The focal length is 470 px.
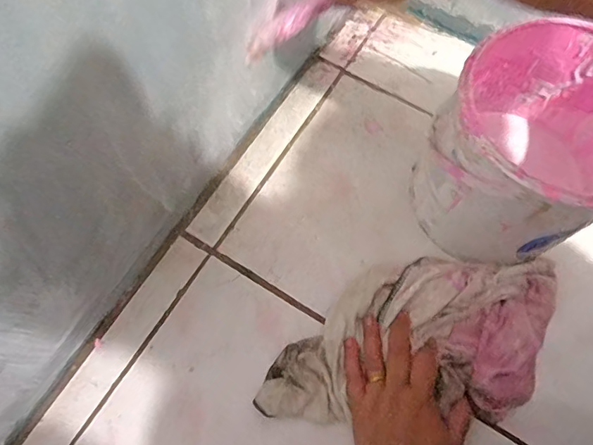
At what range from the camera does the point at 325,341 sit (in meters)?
0.468

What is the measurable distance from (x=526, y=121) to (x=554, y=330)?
9.08 inches

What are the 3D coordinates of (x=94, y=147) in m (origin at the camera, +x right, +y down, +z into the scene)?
(-0.143, -0.053, 0.332)

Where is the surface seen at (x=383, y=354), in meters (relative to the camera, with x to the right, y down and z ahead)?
(0.084, 0.127, 0.450)

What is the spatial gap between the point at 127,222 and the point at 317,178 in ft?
0.745

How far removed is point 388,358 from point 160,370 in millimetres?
230

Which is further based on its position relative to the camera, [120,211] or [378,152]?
[378,152]

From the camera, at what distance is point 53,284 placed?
0.374 meters

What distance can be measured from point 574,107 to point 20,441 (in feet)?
2.091

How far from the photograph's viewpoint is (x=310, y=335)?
48.5cm

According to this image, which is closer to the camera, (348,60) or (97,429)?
(97,429)

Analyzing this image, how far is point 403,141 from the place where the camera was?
22.70 inches

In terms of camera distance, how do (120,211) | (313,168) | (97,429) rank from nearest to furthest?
(120,211), (97,429), (313,168)

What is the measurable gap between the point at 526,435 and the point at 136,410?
1.251 ft

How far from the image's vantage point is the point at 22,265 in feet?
1.073

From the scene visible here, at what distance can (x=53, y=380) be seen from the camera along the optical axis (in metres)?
0.456

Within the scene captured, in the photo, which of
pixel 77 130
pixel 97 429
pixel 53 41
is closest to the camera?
pixel 53 41

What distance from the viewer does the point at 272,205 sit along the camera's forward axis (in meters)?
0.547

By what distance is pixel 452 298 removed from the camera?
480 mm

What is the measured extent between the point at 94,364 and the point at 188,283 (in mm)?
124

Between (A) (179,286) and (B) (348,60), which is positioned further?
(B) (348,60)

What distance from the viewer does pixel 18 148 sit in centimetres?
26.9

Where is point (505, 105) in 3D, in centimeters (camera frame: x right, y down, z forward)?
(22.9, -12.8, 51.4)
